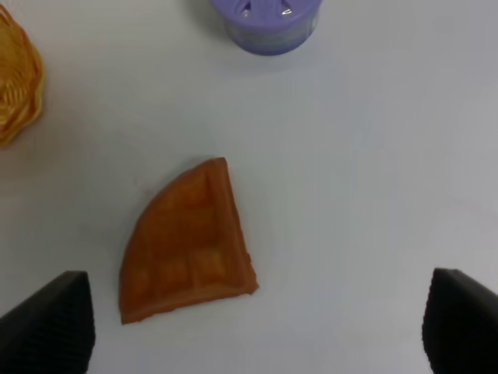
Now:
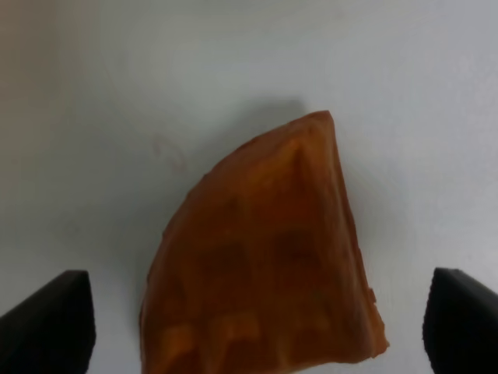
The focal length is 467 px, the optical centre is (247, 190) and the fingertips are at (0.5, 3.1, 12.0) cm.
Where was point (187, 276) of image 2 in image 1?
[148, 237]
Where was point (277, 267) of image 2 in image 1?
[195, 233]
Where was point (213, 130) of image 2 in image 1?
[168, 172]
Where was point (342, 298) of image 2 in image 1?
[229, 250]
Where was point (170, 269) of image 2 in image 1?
[139, 234]
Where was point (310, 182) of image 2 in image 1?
[213, 191]
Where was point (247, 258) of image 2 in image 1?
[180, 228]
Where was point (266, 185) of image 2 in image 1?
[190, 192]
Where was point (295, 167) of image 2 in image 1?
[206, 184]
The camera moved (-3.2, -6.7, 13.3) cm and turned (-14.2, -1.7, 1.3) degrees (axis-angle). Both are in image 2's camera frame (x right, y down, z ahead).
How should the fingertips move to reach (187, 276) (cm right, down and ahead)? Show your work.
In image 1: (148, 237)
Lens distortion: small
Without the rotation = (148, 237) rotated by (14.2, 1.7, -1.3) degrees = (162, 123)
Shift in y = 123 - 276 = -153 px
Pixels from centre = 123 - 190 = -67 px
Depth = (focal length * move down - pixels from centre * move ahead) / shift = (467 * (-6.7) - (-67) * 13.3) / (-153) = (-3128.9 - (-891.1)) / (-153) = -2237.8 / (-153) = 14.6 cm
Right of the camera = (x - centre x) * depth / focal length = (187 - 247) * 14.6 / 467 = -1.9 cm
Down from the camera = (y - centre y) * depth / focal length = (276 - 190) * 14.6 / 467 = 2.7 cm
From the fingertips = (right, down, depth) - fingertips = (-1.9, 2.7, 14.6) - (0.5, 3.1, 12.0) = (-2.4, -0.4, 2.6) cm
Between the fingers? no
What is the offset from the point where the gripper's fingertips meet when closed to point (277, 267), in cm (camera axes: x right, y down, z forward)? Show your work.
In image 1: (195, 233)
Lens distortion: small
Without the rotation = (195, 233) rotated by (14.2, 1.7, -1.3) degrees = (208, 118)
Shift in y = 118 - 267 = -149 px
Pixels from centre = 118 - 190 = -72 px
Depth = (focal length * move down - pixels from centre * move ahead) / shift = (467 * (-6.7) - (-72) * 13.3) / (-149) = (-3128.9 - (-957.6)) / (-149) = -2171.3 / (-149) = 14.6 cm
Right of the camera = (x - centre x) * depth / focal length = (277 - 247) * 14.6 / 467 = 0.9 cm
Down from the camera = (y - centre y) * depth / focal length = (267 - 190) * 14.6 / 467 = 2.4 cm
From the fingertips = (right, down, depth) - fingertips = (0.9, 2.4, 14.6) - (0.5, 3.1, 12.0) = (0.4, -0.7, 2.6) cm
Between the fingers? no
